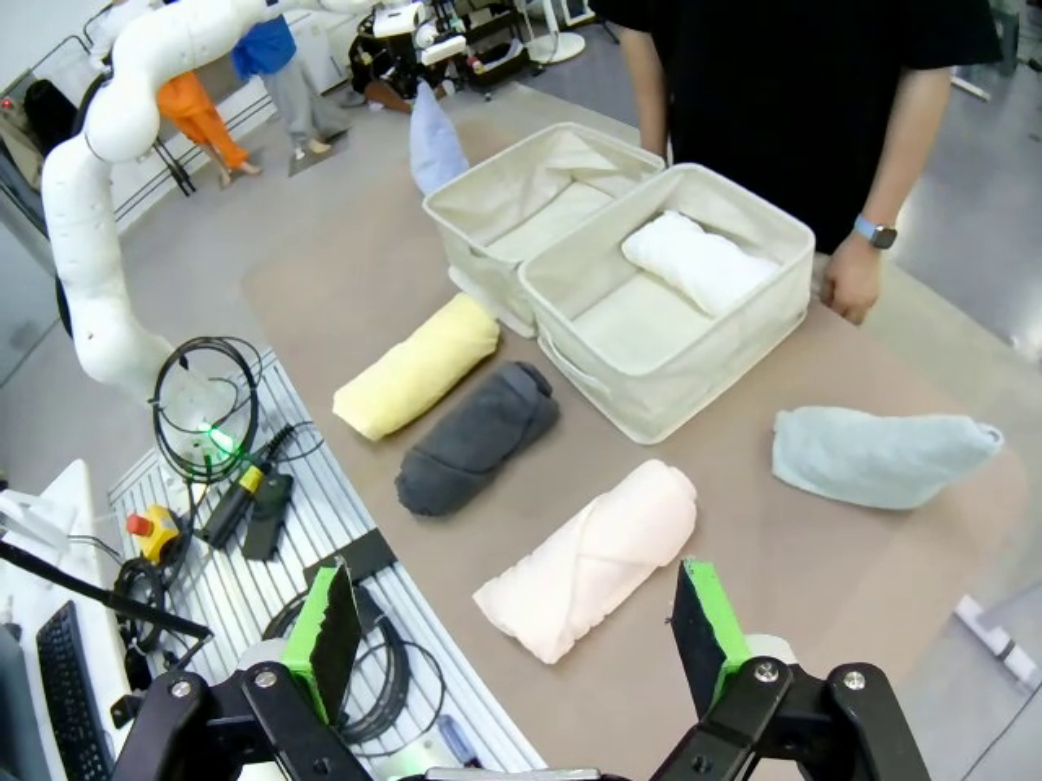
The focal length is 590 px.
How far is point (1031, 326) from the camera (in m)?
1.470
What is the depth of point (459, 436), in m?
0.630
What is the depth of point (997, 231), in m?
1.695
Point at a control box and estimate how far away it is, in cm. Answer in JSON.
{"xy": [246, 490], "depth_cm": 91.8}
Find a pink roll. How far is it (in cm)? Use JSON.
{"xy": [590, 558], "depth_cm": 51.4}
